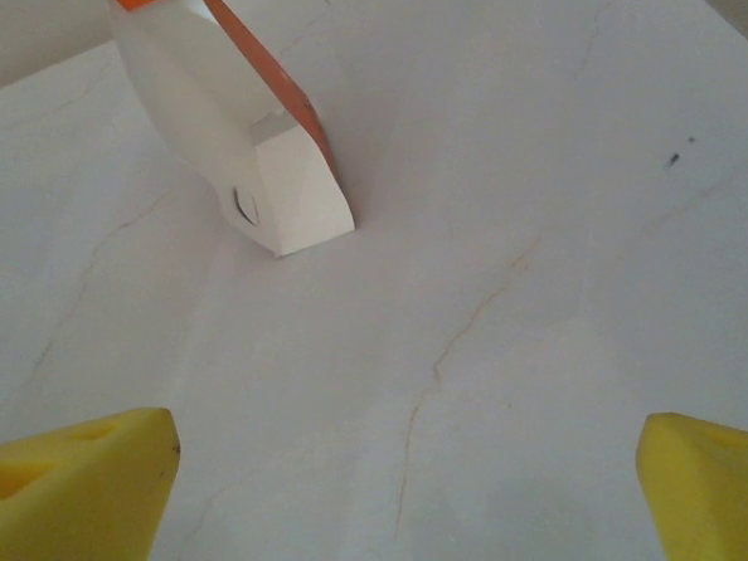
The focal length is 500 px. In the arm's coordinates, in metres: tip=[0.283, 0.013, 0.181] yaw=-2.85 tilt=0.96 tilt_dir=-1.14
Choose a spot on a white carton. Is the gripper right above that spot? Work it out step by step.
White carton: pixel (239, 121)
Where the gripper would land: (474, 484)
Error right in the picture ≈ -0.159 m
Error up in the picture ≈ 0.247 m
Picture right, in the arm's axes = (cos(yaw), sin(yaw)) = (cos(-2.85), sin(-2.85)) = (-0.958, -0.287)
Picture up, in the arm's axes = (-sin(yaw), cos(yaw)) = (0.287, -0.958)
Move = error right × picture right + error up × picture up = -0.159 × (-0.958, -0.287) + 0.247 × (0.287, -0.958) = (0.223, -0.191) m
Target = tip + move = (0.283, 0.013) + (0.223, -0.191) = (0.506, -0.178) m
Length of the move = √(0.223² + (-0.191)²) = 0.294 m
Lined up (within 0.02 m)? 0.294 ≥ 0.02, so no
